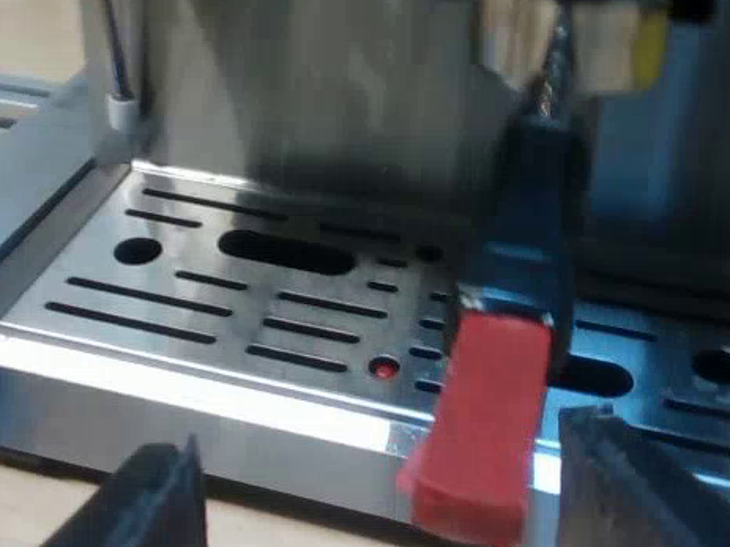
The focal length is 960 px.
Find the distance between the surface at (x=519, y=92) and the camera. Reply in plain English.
The distance from the camera to the surface at (x=519, y=92) is 28.0 centimeters.
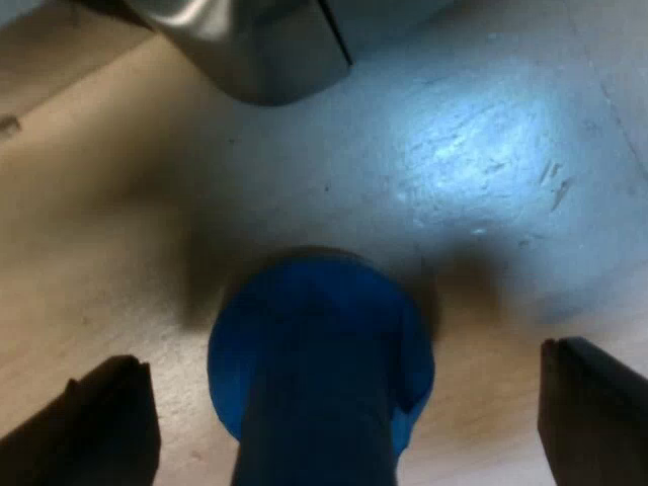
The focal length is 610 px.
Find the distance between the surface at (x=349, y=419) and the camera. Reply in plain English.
The distance from the camera to the surface at (x=349, y=419) is 9.1 centimeters.
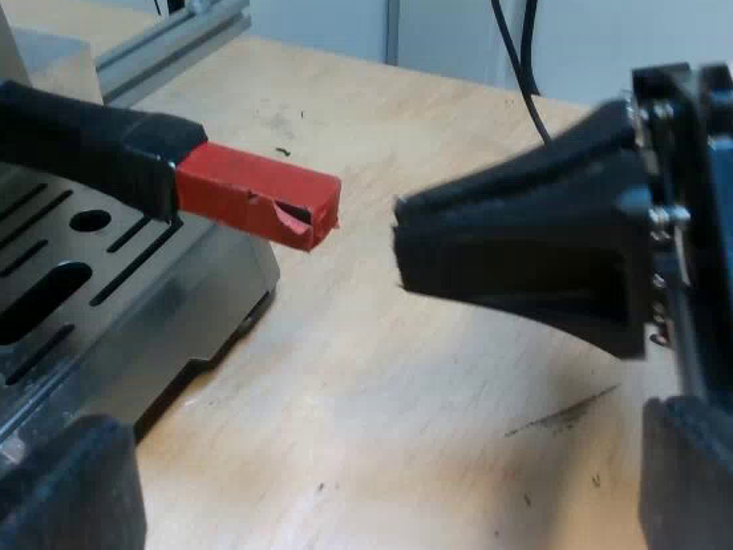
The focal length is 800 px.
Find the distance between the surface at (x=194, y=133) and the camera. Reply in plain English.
The distance from the camera to the surface at (x=194, y=133) is 24.3 centimeters.
